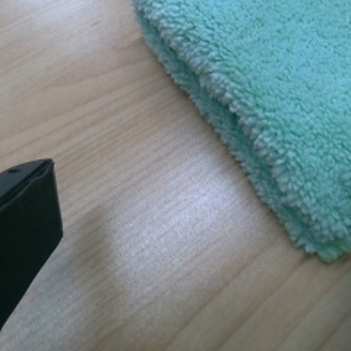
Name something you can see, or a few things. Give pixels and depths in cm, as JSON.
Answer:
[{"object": "cloth", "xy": [348, 94], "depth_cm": 9.8}]

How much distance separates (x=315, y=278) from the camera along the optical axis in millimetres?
99

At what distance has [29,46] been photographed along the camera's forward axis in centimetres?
14.6

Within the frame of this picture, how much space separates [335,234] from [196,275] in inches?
1.73

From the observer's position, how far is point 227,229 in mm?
107

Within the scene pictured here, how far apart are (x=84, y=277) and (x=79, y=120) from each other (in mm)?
61

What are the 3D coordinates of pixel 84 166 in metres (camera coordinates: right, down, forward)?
(-0.034, -0.004, 0.121)

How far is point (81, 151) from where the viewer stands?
123mm

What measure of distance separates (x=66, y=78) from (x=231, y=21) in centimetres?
7.3

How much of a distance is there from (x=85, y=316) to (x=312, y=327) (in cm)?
7.0

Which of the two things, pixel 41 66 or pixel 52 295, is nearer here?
pixel 52 295

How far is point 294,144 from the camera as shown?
3.54 inches

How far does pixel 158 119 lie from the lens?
126 millimetres

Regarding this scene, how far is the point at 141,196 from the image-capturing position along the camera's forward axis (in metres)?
0.11

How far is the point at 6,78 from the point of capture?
0.460 ft

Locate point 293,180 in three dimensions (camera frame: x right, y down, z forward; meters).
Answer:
(0.033, 0.001, 0.088)

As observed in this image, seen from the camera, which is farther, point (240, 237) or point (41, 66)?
point (41, 66)

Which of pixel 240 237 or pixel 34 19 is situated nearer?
pixel 240 237
